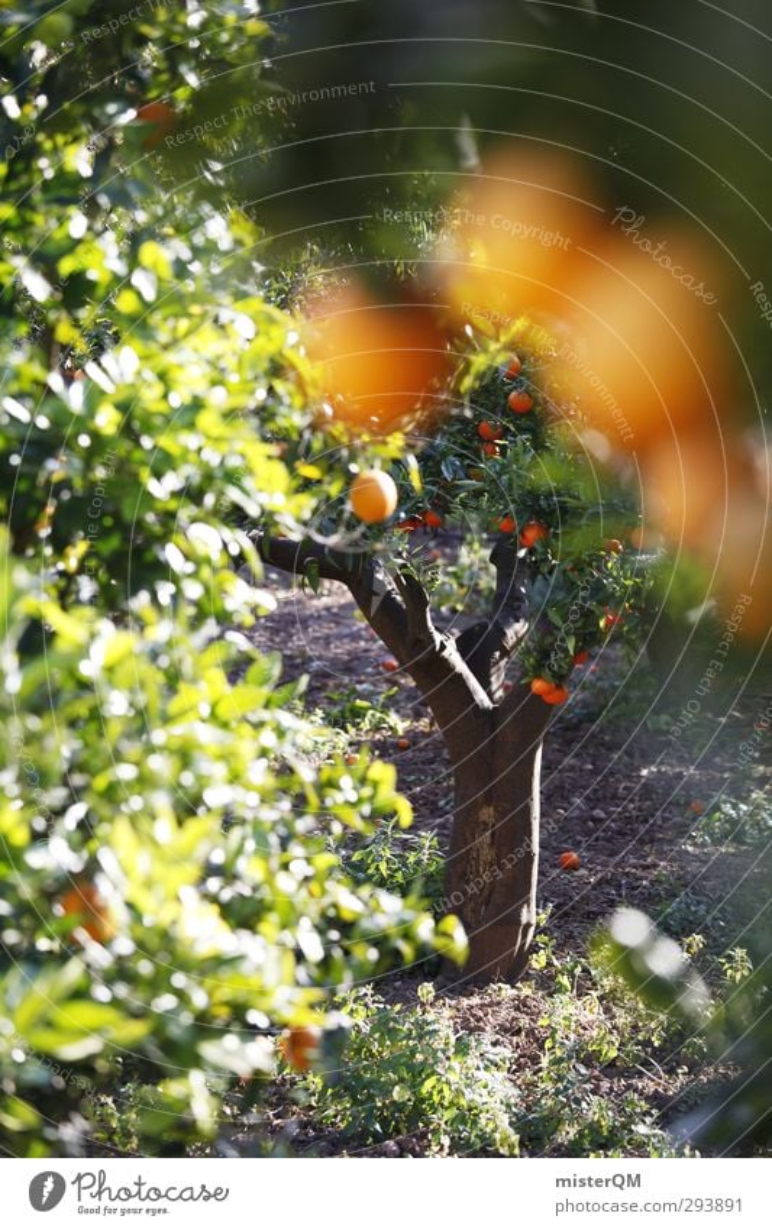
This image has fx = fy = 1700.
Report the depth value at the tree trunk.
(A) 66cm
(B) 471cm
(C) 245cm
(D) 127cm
B

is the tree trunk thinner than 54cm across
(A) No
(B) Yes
B

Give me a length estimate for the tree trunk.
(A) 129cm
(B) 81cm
B

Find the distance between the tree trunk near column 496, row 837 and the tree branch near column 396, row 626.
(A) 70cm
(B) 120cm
A

